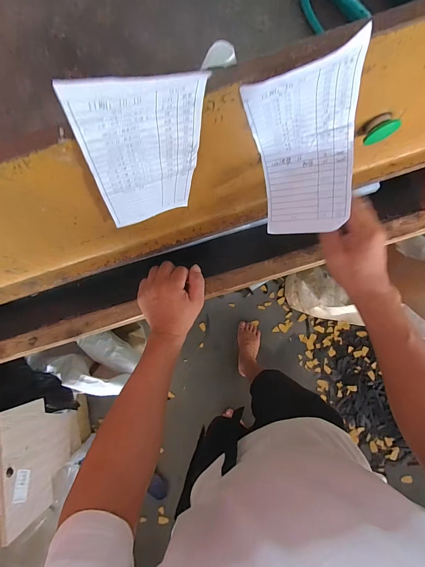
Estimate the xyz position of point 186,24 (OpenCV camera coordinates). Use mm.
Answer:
(-21, -210, 241)

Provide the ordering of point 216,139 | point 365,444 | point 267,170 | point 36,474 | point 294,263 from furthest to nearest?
point 365,444, point 36,474, point 294,263, point 267,170, point 216,139

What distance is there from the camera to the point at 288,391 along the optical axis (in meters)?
0.873

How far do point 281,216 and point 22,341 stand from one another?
0.488 m

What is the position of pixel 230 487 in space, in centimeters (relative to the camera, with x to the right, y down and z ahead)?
(2.5, 28.3, 41.2)

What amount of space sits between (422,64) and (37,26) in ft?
1.081

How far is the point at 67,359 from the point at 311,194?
95.3 cm

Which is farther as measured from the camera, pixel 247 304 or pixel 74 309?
pixel 247 304

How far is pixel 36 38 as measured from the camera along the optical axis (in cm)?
24.4

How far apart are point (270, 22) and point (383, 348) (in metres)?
0.366

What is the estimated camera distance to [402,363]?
36.1cm

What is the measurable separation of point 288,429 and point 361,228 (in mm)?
422

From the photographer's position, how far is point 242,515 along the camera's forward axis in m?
0.325

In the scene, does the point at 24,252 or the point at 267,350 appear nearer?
the point at 24,252

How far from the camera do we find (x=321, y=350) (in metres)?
1.362

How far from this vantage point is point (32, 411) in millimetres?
851

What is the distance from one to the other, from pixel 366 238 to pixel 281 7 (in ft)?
0.805

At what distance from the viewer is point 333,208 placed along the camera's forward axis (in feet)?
1.048

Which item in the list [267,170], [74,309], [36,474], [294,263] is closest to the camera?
[267,170]

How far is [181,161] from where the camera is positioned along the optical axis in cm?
27.9

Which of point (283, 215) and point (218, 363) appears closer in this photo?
point (283, 215)

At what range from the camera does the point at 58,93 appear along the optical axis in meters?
0.177

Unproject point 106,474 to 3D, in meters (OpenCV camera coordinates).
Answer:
(-0.121, 0.219, 0.340)
